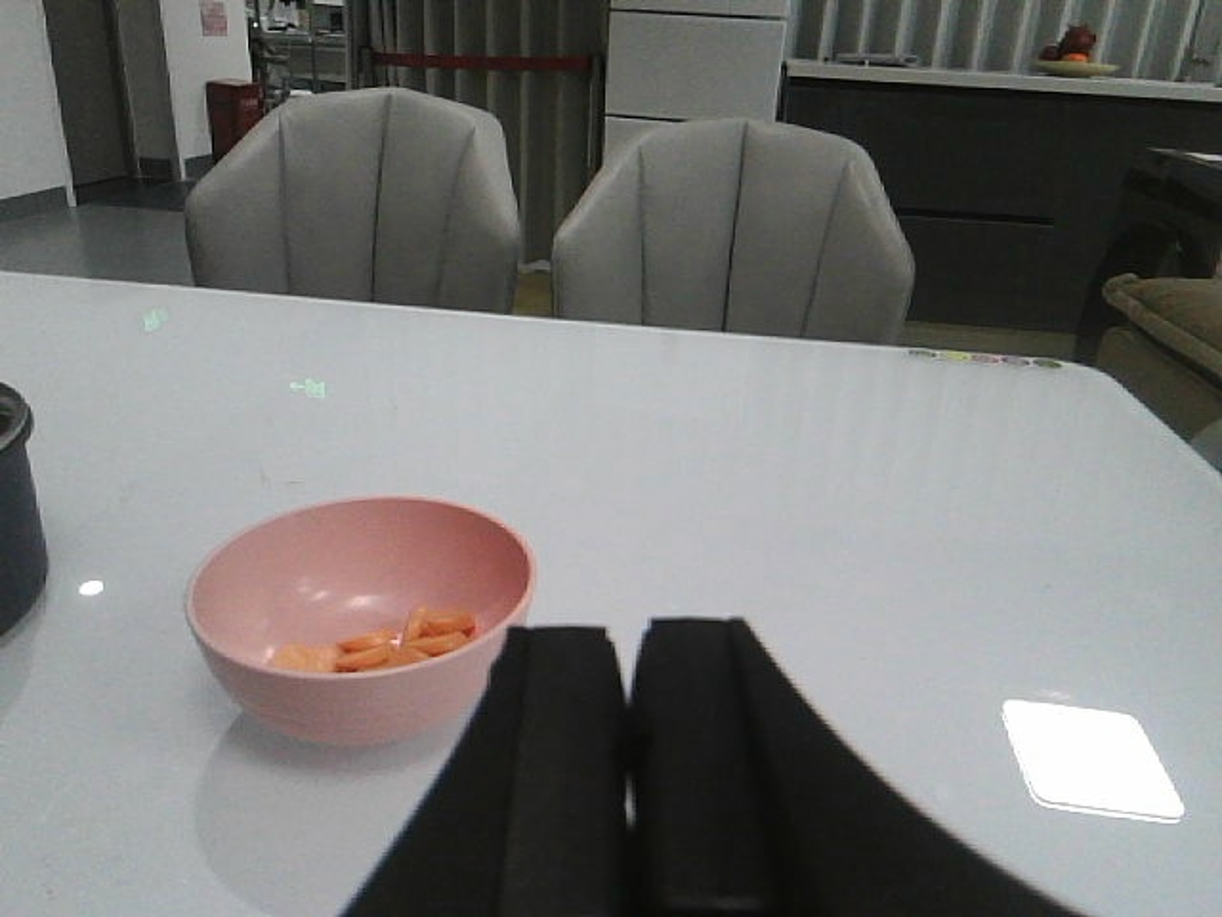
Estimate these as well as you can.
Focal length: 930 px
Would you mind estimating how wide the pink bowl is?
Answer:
0.124 meters
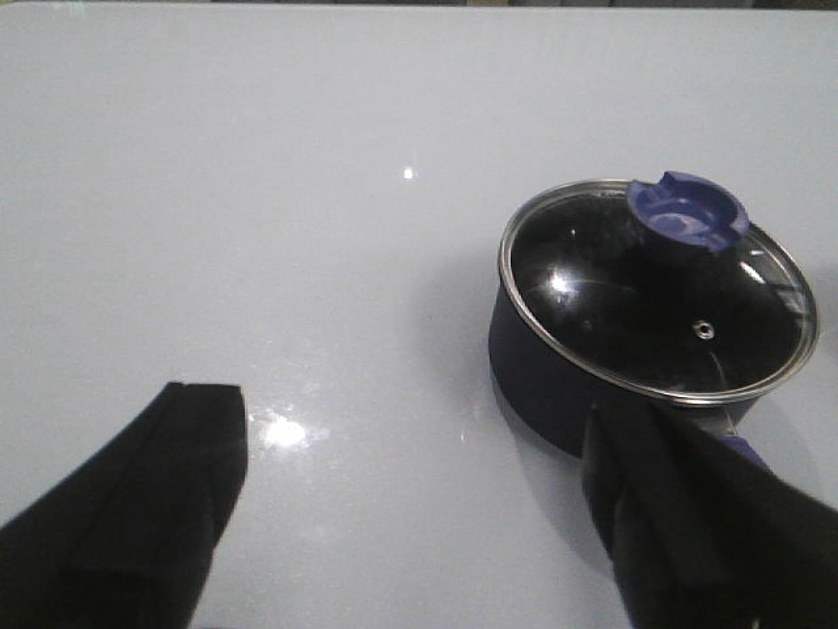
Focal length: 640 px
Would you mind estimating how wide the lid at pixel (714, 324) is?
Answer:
0.114 meters
